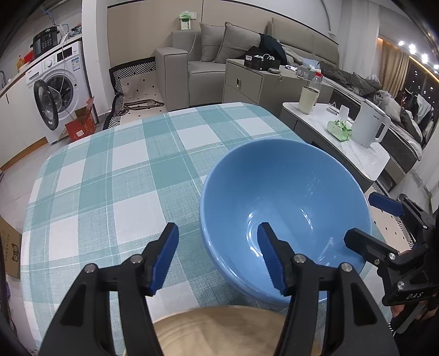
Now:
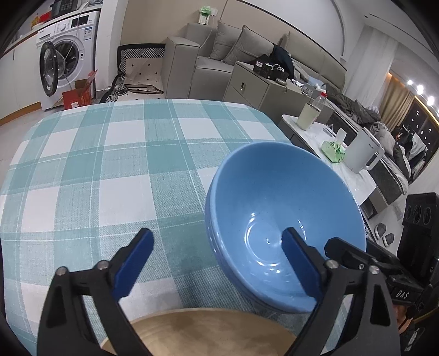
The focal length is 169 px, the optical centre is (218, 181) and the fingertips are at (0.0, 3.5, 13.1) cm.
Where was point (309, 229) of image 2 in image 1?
[313, 218]
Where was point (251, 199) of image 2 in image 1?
[249, 198]
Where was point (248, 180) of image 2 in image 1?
[242, 181]
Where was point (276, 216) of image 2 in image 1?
[278, 210]
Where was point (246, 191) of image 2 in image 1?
[242, 191]
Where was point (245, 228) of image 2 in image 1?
[248, 226]
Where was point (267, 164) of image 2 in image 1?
[258, 162]
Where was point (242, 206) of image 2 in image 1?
[242, 206]
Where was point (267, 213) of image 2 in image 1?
[269, 208]
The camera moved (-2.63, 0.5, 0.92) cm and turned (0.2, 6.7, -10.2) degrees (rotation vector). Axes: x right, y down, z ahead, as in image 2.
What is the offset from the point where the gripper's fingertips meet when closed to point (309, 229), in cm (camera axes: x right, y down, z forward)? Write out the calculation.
Match in image 1: (313, 218)
Lens distortion: large, but it mostly cancels out here
Corrected for the turn = (313, 218) rotated by (-0.2, -6.7, 10.2) degrees = (281, 230)
Disparity in x = 281 - 309 = -28 px
Pixels from centre = 281 - 218 = 63 px
Depth = (focal length * move right - pixels from centre * move ahead) / disparity = (169 * (-2.63) - 63 * 0.92) / (-28) = (-444.47 - 57.96) / (-28) = -502.43 / (-28) = 17.9 cm
Right of the camera: about 11.2 cm
Down from the camera: about 5.9 cm
Offset = (right, down, depth) - fingertips = (11.2, 5.9, 17.9) - (0.0, 3.5, 13.1) = (11.2, 2.4, 4.8) cm
Between the fingers? no
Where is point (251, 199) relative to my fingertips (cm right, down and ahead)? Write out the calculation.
Match in image 1: (249, 198)
Lens distortion: small
Corrected for the turn = (249, 198) rotated by (-0.2, -6.7, 10.2) degrees = (226, 202)
Disparity in x = 226 - 251 = -25 px
Pixels from centre = 226 - 218 = 8 px
Depth = (focal length * move right - pixels from centre * move ahead) / disparity = (169 * (-2.63) - 8 * 0.92) / (-25) = (-444.47 - 7.36) / (-25) = -451.83 / (-25) = 18.1 cm
Right of the camera = (x - centre x) * depth / focal length = (251 - 218) * 18.1 / 169 = 3.5 cm
Down from the camera = (y - centre y) * depth / focal length = (199 - 181) * 18.1 / 169 = 1.9 cm
Offset = (right, down, depth) - fingertips = (3.5, 1.9, 18.1) - (0.0, 3.5, 13.1) = (3.5, -1.6, 5.0) cm
Between the fingers? no
